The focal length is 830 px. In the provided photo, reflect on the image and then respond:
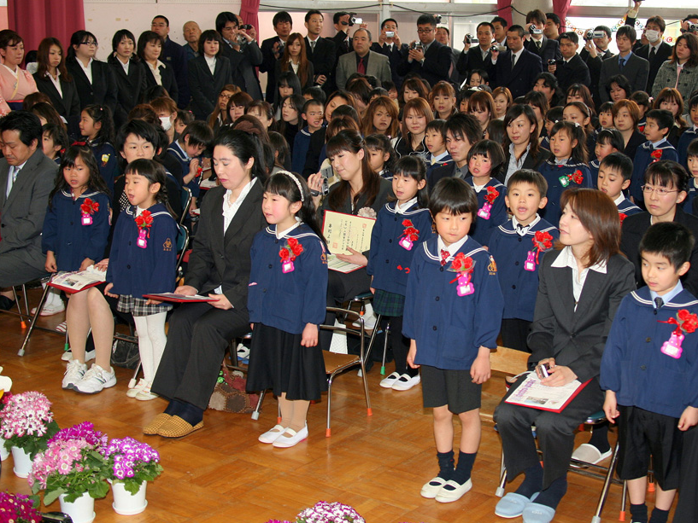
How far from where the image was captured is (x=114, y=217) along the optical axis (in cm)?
495

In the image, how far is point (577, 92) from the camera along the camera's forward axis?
277 inches

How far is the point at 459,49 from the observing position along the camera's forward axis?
39.6 feet

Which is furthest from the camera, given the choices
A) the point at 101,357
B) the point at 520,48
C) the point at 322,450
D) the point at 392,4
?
the point at 392,4

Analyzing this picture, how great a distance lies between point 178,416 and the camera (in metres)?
4.00

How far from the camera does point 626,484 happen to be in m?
3.08

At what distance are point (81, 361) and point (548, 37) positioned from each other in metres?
6.72

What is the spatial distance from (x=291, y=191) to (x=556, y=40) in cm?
637

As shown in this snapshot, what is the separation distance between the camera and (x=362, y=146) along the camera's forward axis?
473 centimetres

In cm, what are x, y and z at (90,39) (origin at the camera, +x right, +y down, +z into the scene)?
(-234, -201, 771)

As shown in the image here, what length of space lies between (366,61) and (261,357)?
5.46 m

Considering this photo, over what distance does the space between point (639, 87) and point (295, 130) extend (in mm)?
3782

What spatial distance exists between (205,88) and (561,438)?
650 centimetres

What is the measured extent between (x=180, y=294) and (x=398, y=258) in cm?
110

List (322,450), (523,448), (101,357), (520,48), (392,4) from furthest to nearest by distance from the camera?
(392,4)
(520,48)
(101,357)
(322,450)
(523,448)

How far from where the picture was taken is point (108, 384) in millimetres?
4602

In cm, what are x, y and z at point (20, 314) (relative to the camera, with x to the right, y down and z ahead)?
(-220, 35, 576)

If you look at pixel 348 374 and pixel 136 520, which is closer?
pixel 136 520

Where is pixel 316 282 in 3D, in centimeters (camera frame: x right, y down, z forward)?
(-14, 10, 375)

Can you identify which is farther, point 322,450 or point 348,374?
point 348,374

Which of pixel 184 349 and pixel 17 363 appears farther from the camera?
pixel 17 363

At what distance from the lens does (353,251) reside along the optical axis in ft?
14.9

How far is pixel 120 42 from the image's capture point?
26.2 feet
